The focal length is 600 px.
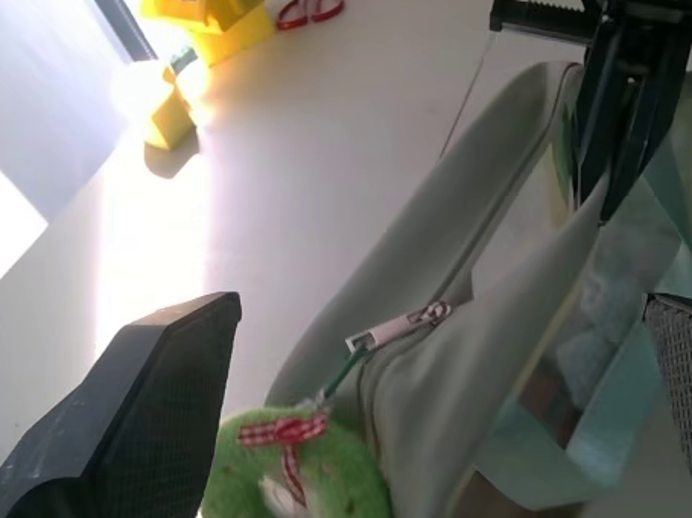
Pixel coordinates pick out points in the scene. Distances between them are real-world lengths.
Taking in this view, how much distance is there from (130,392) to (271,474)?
16.7 centimetres

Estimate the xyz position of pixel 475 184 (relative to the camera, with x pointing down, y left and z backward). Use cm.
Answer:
(-3.0, -5.2, -24.2)

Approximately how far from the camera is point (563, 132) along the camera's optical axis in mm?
223

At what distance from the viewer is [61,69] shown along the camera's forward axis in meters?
0.919

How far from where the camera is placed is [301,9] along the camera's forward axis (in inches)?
32.03

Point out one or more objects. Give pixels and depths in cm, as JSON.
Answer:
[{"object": "green plush keychain", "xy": [303, 497], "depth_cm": 21.5}]

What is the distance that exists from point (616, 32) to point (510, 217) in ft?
0.250

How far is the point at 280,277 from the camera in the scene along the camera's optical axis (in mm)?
480

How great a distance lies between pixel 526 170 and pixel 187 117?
545 millimetres

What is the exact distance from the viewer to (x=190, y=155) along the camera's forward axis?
0.667 metres

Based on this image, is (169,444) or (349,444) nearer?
(169,444)

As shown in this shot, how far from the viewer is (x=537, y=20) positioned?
0.258 metres

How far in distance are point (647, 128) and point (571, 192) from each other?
0.033 metres

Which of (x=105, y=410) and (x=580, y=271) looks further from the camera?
(x=580, y=271)

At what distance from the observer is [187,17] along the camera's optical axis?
0.726 meters

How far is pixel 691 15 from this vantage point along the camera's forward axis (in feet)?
0.648

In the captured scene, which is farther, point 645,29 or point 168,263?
point 168,263

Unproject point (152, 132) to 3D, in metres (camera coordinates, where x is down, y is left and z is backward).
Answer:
(-0.140, 0.212, -0.684)
